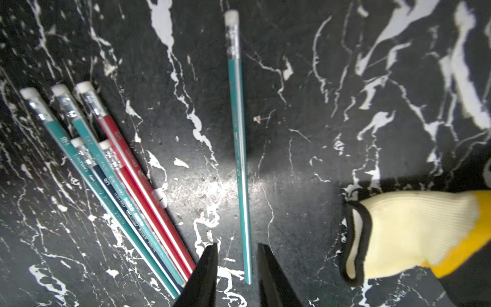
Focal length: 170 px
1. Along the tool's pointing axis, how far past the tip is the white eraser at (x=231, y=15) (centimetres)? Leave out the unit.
4.7
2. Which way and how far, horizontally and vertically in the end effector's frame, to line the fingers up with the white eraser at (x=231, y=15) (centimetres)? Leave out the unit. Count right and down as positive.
[-0.5, -10.9]
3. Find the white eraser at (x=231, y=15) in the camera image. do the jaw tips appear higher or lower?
lower
